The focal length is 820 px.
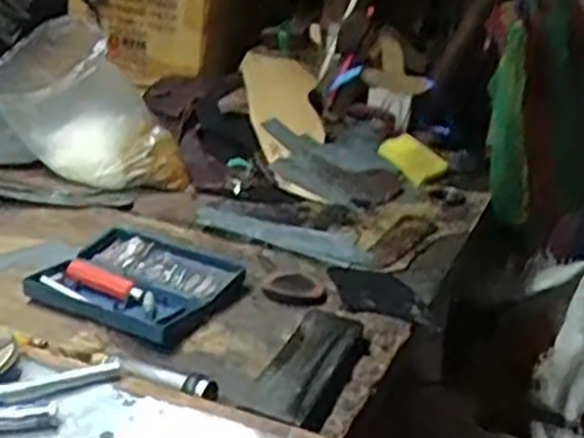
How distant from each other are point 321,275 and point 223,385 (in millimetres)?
201

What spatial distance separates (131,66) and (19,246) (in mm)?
499

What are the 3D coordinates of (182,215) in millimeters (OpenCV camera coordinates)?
(-122, -4, 920)

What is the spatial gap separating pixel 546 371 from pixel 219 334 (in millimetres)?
504

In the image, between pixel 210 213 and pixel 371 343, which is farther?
pixel 210 213

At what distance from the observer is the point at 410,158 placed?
101.2 cm

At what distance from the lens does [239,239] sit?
878 millimetres

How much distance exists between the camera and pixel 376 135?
1096mm

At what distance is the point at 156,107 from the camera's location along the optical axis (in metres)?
1.055

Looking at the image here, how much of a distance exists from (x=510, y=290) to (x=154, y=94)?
1.703 feet

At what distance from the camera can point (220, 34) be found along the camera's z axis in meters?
1.245

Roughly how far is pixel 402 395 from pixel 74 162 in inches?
18.71

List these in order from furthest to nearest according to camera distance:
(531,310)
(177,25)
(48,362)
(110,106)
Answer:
(177,25), (531,310), (110,106), (48,362)

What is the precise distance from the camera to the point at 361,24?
1.177 m

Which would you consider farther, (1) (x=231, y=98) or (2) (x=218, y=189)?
(1) (x=231, y=98)

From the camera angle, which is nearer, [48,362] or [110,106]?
[48,362]

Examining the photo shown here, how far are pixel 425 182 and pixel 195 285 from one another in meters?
0.385

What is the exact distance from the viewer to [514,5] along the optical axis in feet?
3.538

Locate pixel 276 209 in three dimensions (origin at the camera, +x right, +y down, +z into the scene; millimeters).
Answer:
(-18, -12, 962)

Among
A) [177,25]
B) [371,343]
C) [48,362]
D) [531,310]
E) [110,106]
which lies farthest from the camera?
[177,25]

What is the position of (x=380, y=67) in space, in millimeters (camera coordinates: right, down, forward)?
(129, -220, 1200)

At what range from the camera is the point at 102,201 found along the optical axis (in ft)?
3.069

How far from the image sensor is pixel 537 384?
1.027 metres
